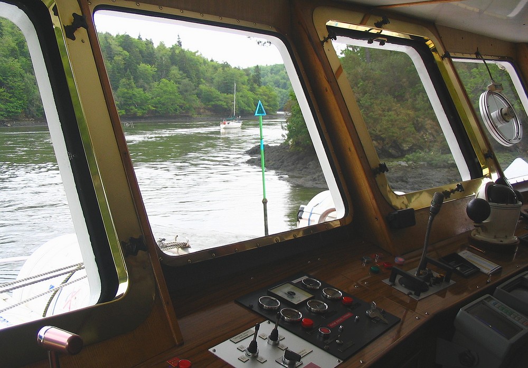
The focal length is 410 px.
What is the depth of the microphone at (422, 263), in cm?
166.3
